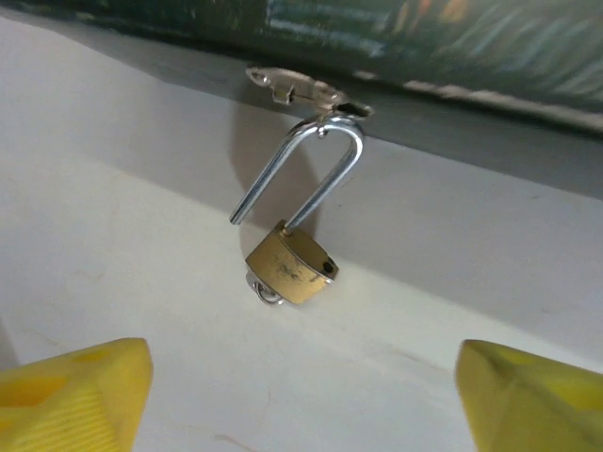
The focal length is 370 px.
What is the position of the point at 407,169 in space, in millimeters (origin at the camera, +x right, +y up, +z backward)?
(42, 21, -142)

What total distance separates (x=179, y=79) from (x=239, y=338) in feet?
0.402

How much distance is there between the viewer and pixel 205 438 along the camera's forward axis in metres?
0.183

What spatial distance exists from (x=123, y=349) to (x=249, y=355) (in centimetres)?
9.6

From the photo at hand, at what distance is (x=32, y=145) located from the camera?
0.223 metres

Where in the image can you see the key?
[267, 292]

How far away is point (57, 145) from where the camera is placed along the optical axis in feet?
0.705

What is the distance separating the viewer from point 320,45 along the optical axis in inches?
2.60

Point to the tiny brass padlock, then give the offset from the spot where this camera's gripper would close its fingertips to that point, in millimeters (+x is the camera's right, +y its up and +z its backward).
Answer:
(292, 266), offset (-4, 19, -45)

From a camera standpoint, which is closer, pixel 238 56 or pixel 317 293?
pixel 238 56

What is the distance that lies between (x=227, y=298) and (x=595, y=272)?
144 mm

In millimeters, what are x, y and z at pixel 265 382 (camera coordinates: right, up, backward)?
(-15, -73, -169)

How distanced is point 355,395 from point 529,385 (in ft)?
0.317

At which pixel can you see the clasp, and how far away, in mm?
[301,91], 79 mm

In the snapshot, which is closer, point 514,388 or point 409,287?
point 514,388

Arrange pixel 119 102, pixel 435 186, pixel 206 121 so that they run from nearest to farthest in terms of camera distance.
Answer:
pixel 435 186 → pixel 206 121 → pixel 119 102

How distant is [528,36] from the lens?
0.178 feet

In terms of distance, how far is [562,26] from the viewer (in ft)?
0.173

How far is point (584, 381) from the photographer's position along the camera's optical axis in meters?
0.071

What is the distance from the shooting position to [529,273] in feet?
0.421
